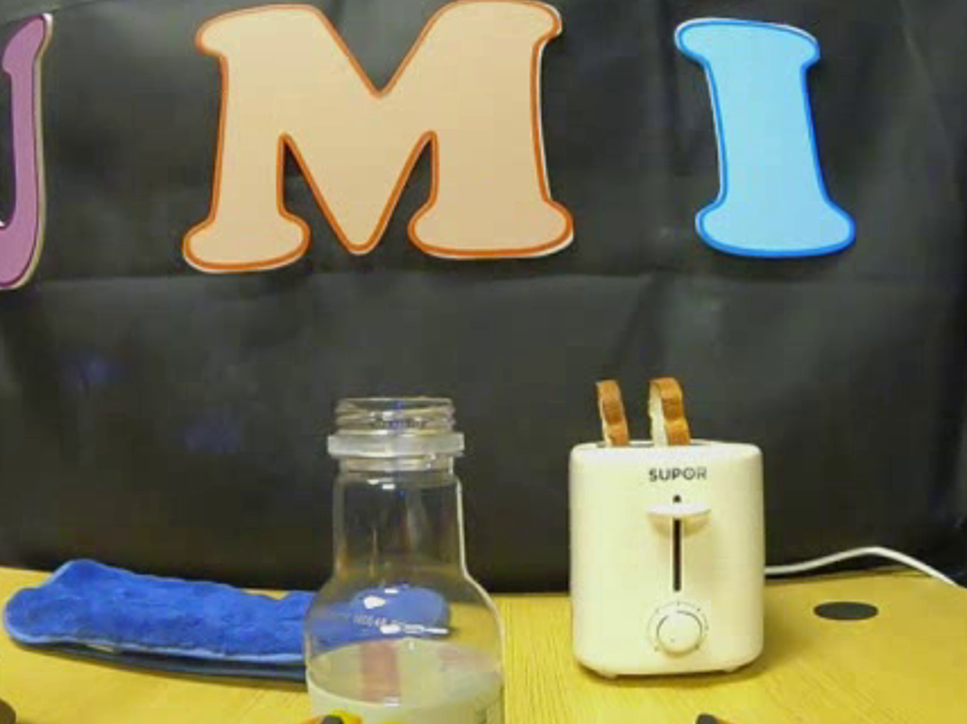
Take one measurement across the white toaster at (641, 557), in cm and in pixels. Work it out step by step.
Real size ≈ 12.9 cm
Edge pixels: (571, 557), (764, 557)
Size in the image = 764 - 571 = 193 px
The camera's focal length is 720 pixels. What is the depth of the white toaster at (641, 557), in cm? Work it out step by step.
Distance from the camera = focal length · real size / size in the image = 720 · 12.9 / 193 = 48.1 cm
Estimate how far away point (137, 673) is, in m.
0.439
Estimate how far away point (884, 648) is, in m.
0.488
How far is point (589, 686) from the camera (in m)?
0.459
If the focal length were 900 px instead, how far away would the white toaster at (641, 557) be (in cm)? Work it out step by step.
Distance from the camera = focal length · real size / size in the image = 900 · 12.9 / 193 = 60.2 cm
